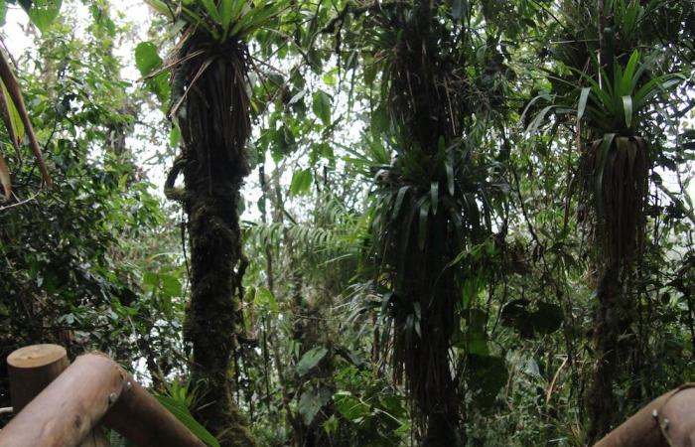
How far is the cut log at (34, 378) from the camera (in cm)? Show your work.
Opposite edges: (10, 404), (67, 352)
Real size ~ 10.9 cm
Size in pixels = sqrt((67 - 10)**2 + (404 - 352)**2) = 77 px
Focal length ~ 660 px
Depth = focal length * real size / size in pixels = 660 * 10.9 / 77 = 93.4 cm
